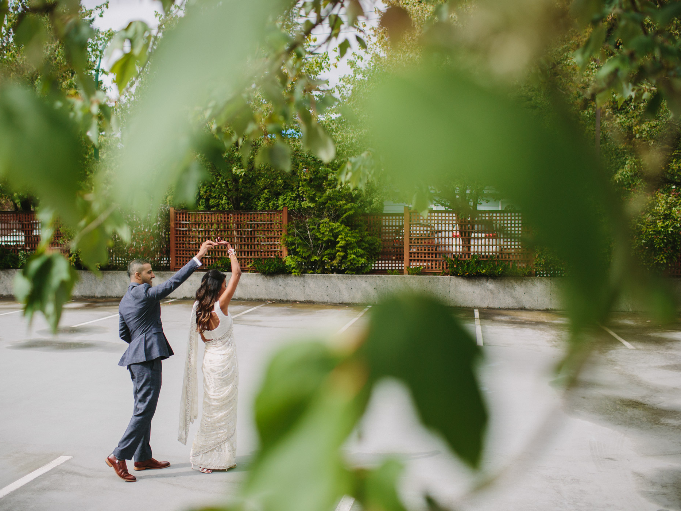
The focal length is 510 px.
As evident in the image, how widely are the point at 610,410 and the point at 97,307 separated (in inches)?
416

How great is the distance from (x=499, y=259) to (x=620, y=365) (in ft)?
0.51

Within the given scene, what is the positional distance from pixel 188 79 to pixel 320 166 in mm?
2792

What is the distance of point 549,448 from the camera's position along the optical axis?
0.22 meters

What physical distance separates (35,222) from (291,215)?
33.5 ft

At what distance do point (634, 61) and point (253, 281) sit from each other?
1029cm

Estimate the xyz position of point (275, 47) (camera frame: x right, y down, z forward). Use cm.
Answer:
(-4, -14, 33)

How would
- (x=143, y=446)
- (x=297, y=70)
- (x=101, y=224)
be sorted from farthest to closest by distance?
(x=143, y=446) > (x=297, y=70) > (x=101, y=224)

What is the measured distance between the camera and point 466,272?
919cm

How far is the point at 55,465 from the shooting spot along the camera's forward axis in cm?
341

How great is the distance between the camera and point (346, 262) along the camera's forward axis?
955 cm

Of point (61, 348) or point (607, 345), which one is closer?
point (607, 345)

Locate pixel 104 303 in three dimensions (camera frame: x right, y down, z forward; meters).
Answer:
(-4.75, 0.97, 10.24)

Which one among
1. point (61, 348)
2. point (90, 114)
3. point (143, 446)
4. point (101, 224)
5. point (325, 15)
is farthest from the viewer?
point (61, 348)

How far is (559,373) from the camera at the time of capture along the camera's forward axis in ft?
0.67

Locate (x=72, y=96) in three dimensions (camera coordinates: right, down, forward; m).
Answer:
(-0.20, -0.12, 0.37)

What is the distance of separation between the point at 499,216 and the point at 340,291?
390 inches

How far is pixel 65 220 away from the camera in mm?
255

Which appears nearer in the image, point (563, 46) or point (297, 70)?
point (563, 46)

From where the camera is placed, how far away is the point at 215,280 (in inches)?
153

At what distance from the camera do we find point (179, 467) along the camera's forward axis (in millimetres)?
3546

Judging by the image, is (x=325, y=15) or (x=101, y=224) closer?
(x=101, y=224)

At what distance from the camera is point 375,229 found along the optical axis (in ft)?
2.03
